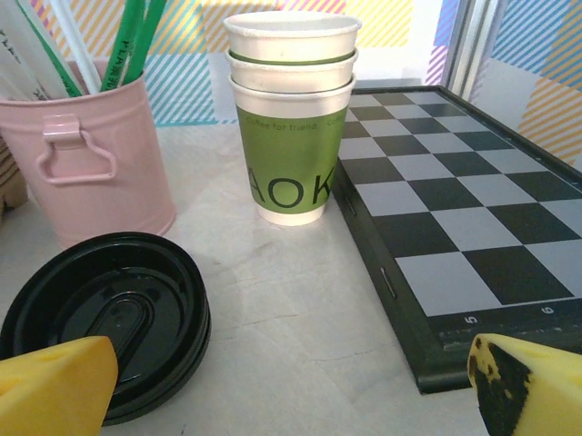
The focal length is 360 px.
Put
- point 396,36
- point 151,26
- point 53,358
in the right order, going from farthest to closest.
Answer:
1. point 396,36
2. point 151,26
3. point 53,358

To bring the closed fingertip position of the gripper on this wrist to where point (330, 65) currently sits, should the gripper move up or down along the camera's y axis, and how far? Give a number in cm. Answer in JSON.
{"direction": "up", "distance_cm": 12.5}

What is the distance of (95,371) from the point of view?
8.4cm

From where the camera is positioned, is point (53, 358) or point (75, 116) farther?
point (75, 116)

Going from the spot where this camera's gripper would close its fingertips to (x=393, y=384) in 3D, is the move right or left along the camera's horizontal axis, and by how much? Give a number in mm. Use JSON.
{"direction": "right", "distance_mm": 54}

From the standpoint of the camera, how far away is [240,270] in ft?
0.823

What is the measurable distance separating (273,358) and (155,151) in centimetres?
16.3

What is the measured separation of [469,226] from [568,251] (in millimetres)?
54

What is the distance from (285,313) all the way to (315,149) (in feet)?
0.364

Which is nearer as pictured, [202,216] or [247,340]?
[247,340]

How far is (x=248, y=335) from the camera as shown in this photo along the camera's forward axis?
0.208 metres

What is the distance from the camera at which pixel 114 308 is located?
186 millimetres

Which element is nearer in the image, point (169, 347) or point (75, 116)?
point (169, 347)

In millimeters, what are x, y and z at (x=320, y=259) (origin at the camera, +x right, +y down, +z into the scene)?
(24, 29, 260)

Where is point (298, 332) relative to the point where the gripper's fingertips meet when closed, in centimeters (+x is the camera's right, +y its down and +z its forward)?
(0.6, 3.2, 11.6)

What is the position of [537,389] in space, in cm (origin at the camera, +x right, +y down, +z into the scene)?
(4.9, 3.3, 6.9)

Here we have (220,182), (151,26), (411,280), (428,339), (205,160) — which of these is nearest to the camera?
(428,339)

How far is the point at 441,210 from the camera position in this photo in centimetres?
23.8

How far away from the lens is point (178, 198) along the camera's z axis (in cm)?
32.3

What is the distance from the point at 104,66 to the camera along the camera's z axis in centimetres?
25.8

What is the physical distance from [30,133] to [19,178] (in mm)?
100

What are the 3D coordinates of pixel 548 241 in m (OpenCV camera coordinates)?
(0.158, 0.013, 0.213)

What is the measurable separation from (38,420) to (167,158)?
346mm

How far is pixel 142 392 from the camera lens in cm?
14.6

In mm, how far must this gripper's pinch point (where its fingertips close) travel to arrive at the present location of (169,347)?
105

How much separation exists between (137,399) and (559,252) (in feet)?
0.767

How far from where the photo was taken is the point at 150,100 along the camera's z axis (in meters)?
0.474
